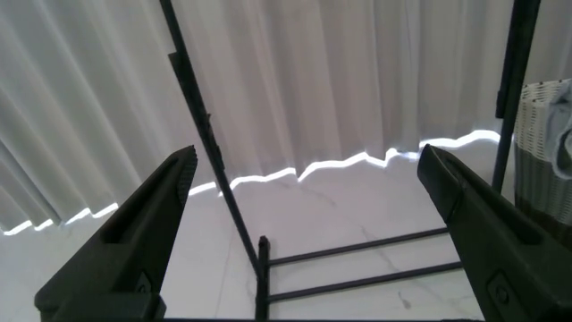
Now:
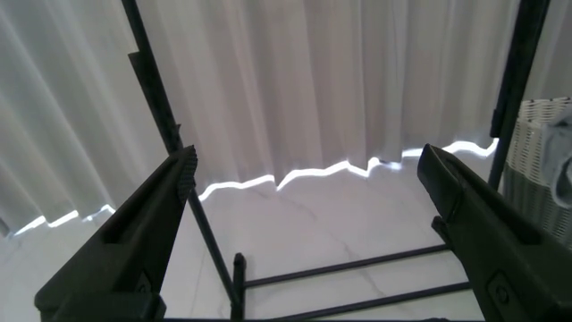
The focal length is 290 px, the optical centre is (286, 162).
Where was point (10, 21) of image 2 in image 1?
[64, 35]
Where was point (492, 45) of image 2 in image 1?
[506, 33]
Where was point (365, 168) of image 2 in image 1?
[383, 159]
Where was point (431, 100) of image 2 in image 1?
[446, 90]
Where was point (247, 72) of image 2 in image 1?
[267, 70]
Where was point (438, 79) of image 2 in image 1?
[453, 69]
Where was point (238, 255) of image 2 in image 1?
[262, 237]
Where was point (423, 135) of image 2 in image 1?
[440, 125]
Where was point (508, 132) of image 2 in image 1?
[512, 113]
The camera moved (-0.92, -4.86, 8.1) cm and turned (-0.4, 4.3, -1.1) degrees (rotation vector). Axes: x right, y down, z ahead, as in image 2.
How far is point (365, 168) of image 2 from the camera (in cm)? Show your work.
Same point in image 1: (383, 159)
Lens distortion: small
With the camera's turn undone = (383, 159) rotated by (0.4, -4.3, 1.1) degrees = (359, 159)
Disparity in y = 159 − 168 = -9 px, too small to triangulate
Estimated depth ≈ 139.7 cm
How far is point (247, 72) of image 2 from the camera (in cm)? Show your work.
Same point in image 1: (267, 70)
Lens distortion: small
With the camera's turn undone = (267, 70) rotated by (0.4, -4.3, 1.1) degrees = (247, 66)
Disparity in y = 66 − 72 = -6 px, too small to triangulate
Estimated depth ≈ 118.6 cm
